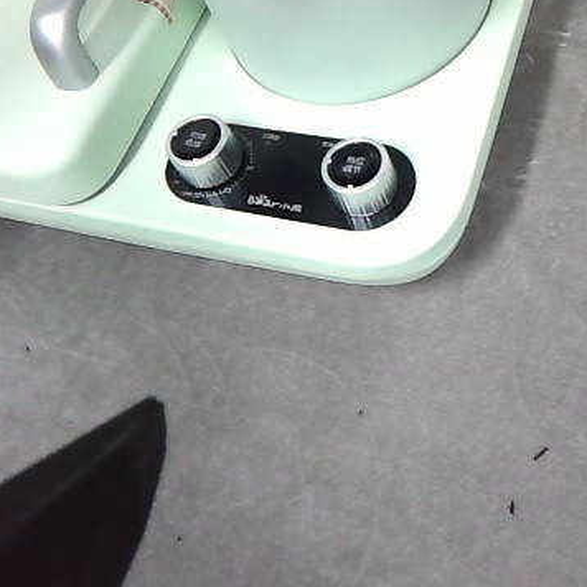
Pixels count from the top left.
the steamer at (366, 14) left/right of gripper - left
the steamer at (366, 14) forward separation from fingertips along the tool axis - 9.8 inches
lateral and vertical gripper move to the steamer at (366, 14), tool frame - left: 0.5 inches and up: 1.8 inches
